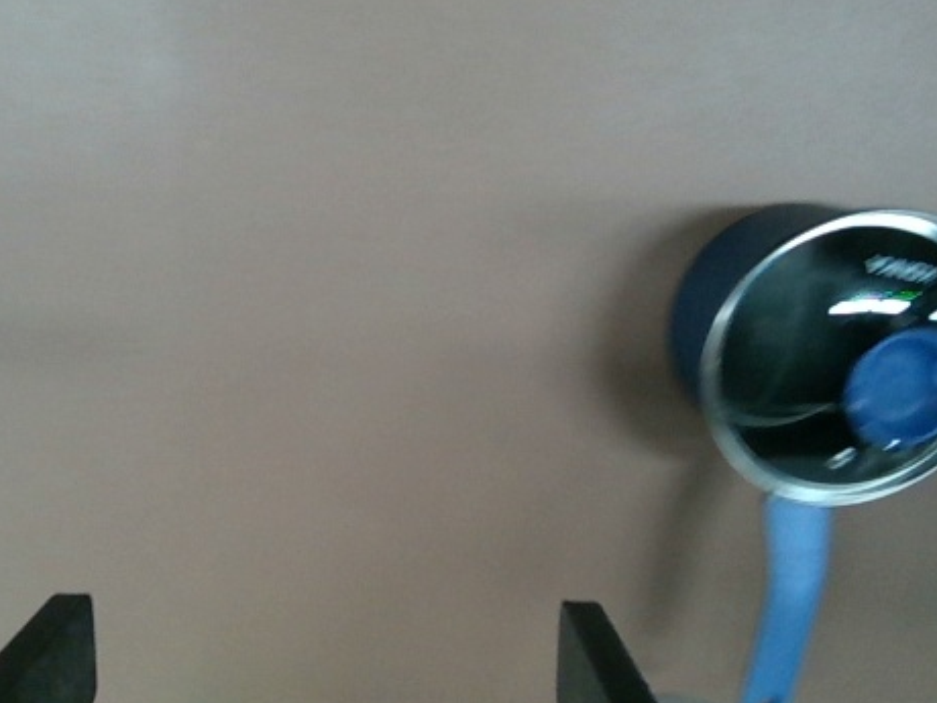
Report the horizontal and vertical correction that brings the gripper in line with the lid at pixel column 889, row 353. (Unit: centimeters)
You'd go 27.1 cm right and 3.8 cm up.
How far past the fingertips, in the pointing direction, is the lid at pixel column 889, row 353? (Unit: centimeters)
Still 23.9 cm.
